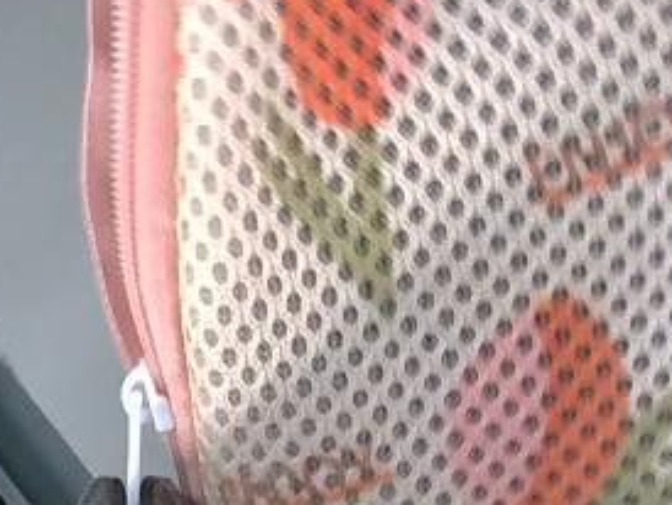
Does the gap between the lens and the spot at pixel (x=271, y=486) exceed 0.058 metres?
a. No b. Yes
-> b.
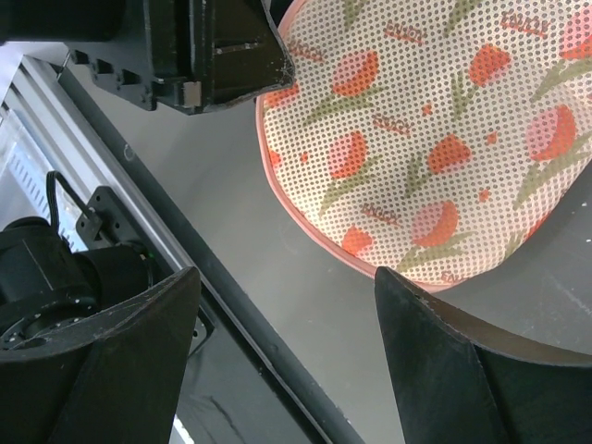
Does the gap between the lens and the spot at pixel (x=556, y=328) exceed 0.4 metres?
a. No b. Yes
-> a.
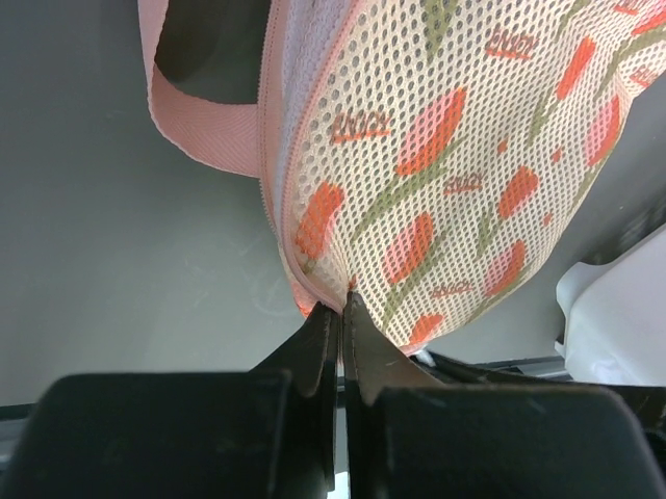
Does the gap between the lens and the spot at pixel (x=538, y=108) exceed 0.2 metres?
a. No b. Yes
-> a.
